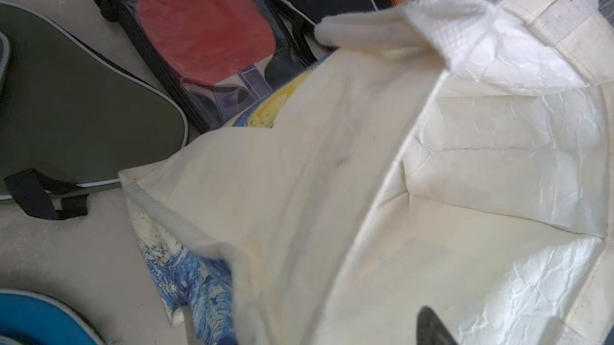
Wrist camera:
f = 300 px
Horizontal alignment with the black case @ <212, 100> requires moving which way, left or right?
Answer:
Hmm, left.
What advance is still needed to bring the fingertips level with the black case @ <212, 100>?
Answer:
Something like 28.6 cm.
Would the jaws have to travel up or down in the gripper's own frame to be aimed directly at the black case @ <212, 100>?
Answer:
It's down.
